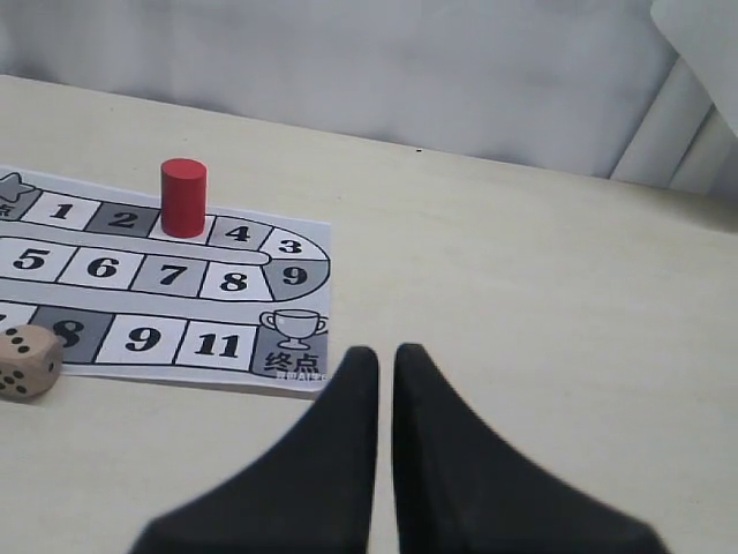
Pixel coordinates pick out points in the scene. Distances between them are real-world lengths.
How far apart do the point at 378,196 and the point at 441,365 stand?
23.8 centimetres

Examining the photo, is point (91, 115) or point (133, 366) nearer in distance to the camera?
point (133, 366)

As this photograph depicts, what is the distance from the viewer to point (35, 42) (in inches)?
25.21

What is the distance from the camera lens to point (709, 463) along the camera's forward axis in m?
0.379

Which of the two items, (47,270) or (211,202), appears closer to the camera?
(47,270)

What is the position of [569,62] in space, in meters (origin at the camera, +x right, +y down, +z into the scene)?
(0.238, -0.226, 0.678)

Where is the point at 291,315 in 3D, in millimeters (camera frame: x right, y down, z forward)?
(-56, 45, 412)

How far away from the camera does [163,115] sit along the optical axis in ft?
2.115

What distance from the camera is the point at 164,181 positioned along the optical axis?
0.445m

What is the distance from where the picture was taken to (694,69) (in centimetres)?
66.6

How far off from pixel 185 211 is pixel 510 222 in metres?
0.335

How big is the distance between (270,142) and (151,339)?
0.337 metres

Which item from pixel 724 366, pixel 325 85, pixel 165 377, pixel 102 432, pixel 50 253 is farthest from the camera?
pixel 325 85

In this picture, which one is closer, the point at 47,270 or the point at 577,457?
the point at 577,457

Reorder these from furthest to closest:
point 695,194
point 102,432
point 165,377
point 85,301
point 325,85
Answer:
point 695,194, point 325,85, point 85,301, point 165,377, point 102,432

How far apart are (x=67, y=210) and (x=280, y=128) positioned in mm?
287

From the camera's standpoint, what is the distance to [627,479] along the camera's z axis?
13.92 inches

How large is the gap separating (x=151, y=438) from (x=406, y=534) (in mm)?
255

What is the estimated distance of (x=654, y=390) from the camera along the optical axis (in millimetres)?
429

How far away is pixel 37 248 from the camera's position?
41.7 centimetres

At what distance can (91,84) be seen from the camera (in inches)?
26.35

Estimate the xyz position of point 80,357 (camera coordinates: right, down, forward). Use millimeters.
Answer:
(-172, 62, 344)

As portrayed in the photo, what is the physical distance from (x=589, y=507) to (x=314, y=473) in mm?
31
